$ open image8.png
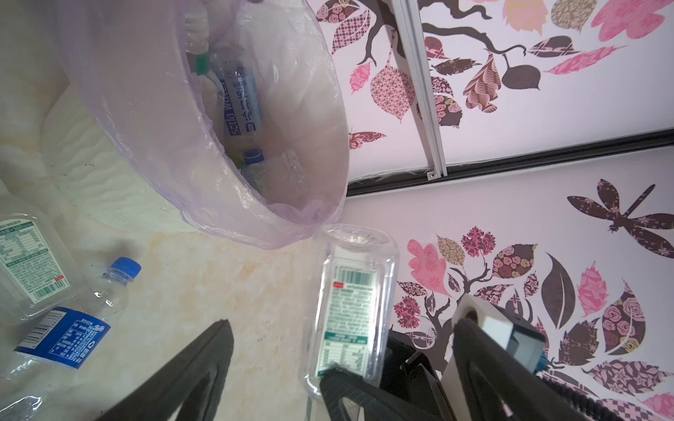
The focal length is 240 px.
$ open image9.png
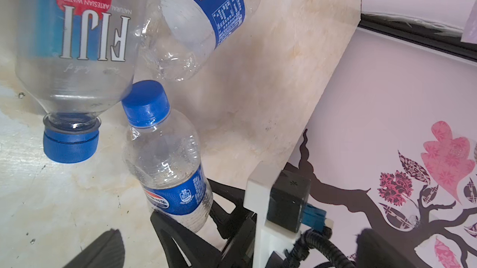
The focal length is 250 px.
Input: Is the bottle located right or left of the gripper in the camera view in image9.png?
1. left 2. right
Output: 1.
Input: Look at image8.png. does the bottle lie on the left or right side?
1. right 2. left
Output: 2.
